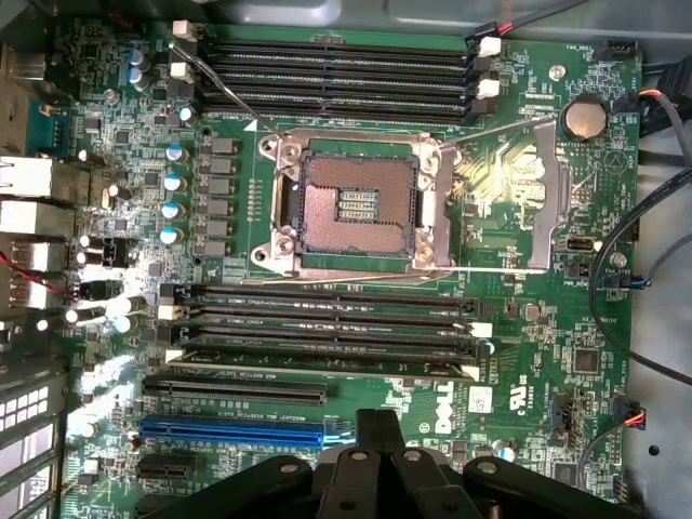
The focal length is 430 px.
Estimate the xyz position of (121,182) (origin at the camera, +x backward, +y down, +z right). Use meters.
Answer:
(-0.220, -0.043, -0.116)

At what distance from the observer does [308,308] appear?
8.57 inches

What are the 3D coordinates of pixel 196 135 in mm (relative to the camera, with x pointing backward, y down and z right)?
(-220, -67, -77)

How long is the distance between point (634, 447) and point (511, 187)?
6.16 inches

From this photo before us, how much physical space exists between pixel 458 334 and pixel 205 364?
4.80 inches

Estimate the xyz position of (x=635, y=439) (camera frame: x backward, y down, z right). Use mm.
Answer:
(-229, 95, 158)

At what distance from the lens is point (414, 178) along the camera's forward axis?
21.6 cm

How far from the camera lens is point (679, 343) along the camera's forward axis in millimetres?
228

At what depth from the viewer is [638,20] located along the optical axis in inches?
7.89

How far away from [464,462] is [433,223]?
12.3 cm

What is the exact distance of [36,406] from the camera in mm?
197

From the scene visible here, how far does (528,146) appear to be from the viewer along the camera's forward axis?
219mm

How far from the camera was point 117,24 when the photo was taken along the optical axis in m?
0.220

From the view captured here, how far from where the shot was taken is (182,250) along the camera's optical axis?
21.9cm

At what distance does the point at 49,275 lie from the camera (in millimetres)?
210

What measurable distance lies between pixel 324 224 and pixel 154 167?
3.71 inches

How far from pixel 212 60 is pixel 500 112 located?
151 mm

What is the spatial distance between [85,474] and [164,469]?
0.046 m
